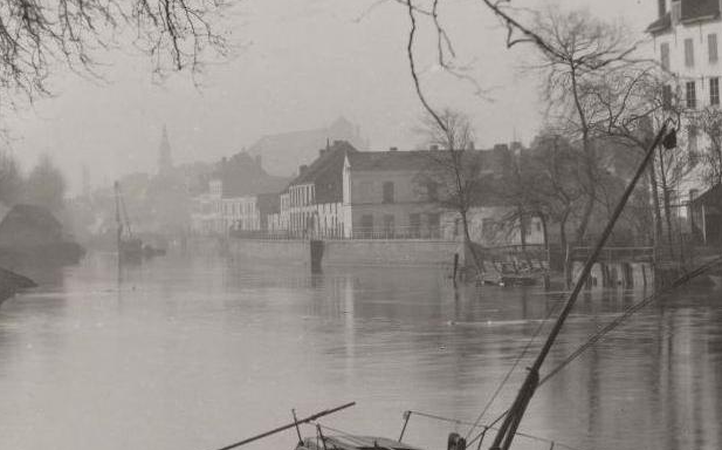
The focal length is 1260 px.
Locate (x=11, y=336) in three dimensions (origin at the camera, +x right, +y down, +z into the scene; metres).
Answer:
(-10.88, 3.47, 39.72)

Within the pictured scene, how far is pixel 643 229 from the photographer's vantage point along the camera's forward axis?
60.4 meters

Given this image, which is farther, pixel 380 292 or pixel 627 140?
pixel 380 292

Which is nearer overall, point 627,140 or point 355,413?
point 355,413

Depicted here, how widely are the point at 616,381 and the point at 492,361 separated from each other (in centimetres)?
430

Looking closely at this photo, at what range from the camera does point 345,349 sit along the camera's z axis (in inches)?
1366

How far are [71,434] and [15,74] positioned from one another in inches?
478

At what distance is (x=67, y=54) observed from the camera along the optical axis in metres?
10.5

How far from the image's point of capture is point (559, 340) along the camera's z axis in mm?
35493

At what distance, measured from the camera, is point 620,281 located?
184ft

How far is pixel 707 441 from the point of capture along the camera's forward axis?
65.1 ft

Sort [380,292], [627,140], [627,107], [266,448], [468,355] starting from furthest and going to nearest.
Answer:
1. [380,292]
2. [627,140]
3. [627,107]
4. [468,355]
5. [266,448]

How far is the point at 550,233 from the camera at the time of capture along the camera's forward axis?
78806 millimetres

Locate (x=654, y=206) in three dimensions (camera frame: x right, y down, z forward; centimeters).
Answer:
(1347, -83, 5750)

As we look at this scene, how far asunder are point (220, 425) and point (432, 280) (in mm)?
46754

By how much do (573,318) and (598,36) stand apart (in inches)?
1241

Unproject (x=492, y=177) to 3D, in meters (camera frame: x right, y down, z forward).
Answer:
(8.20, -2.96, 78.68)

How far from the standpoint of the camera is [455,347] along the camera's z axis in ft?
112

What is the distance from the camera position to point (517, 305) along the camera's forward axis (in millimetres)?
49234

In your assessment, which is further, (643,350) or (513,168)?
(513,168)

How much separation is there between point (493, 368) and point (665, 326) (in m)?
11.8

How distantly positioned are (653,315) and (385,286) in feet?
73.9

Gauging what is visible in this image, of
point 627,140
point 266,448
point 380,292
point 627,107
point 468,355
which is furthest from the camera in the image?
point 380,292
